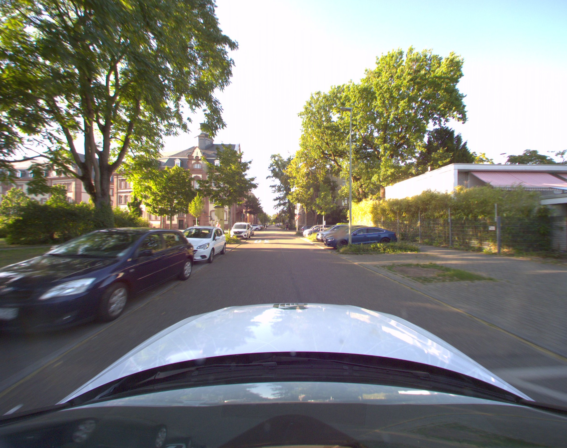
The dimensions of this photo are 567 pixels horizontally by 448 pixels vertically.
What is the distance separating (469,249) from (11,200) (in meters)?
79.8

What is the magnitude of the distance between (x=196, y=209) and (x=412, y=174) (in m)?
27.9

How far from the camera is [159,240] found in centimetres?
509

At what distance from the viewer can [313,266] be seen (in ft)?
26.1

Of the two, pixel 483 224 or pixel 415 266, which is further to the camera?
pixel 483 224

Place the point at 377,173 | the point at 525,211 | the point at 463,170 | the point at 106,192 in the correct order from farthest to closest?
the point at 377,173 → the point at 463,170 → the point at 106,192 → the point at 525,211

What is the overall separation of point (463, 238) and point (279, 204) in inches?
1947

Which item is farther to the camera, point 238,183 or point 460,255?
point 238,183

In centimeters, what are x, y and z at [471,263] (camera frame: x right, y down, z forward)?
(686, 150, 792)

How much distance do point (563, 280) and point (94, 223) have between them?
22.3 meters

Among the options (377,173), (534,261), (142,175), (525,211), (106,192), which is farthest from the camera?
(377,173)

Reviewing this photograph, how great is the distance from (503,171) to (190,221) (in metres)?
54.9

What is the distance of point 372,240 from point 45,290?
1307 cm

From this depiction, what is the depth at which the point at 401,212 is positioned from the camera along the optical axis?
16570 millimetres

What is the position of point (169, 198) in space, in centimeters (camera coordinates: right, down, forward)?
(-1845, -380, 3307)

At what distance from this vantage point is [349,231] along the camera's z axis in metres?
12.1

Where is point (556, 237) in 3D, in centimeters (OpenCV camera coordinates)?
(1220, 67, 963)

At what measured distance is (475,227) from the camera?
11305mm

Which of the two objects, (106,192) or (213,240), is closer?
(213,240)

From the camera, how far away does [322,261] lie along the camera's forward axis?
29.6 feet

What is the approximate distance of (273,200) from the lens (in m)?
62.7

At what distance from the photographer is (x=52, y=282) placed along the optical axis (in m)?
2.85

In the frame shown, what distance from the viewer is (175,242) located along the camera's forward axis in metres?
6.05
